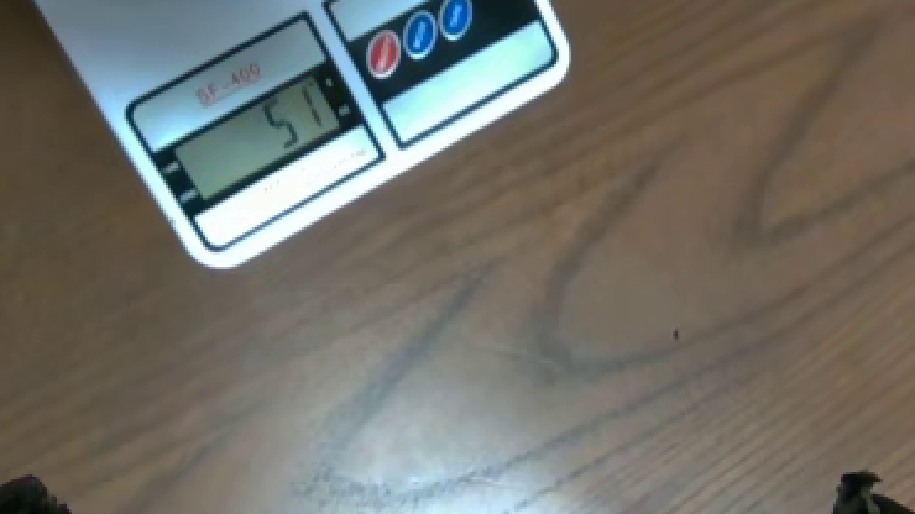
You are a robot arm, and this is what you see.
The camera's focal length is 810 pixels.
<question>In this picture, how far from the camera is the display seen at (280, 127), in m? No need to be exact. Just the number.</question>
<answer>0.27</answer>
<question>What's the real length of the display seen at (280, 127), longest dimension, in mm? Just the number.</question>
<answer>52</answer>
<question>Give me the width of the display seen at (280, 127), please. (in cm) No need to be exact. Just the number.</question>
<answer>2</answer>
